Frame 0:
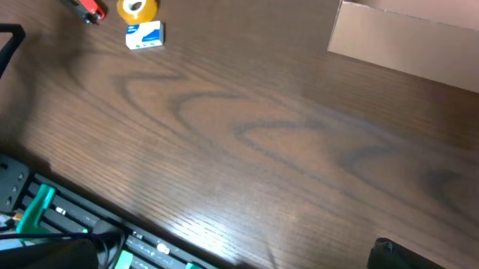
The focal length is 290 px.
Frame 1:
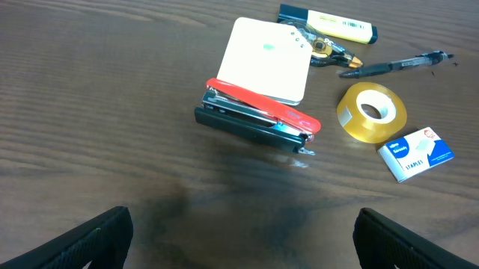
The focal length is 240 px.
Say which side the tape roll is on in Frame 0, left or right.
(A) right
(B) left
(B)

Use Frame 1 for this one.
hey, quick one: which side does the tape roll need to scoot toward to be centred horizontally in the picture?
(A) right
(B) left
(B)

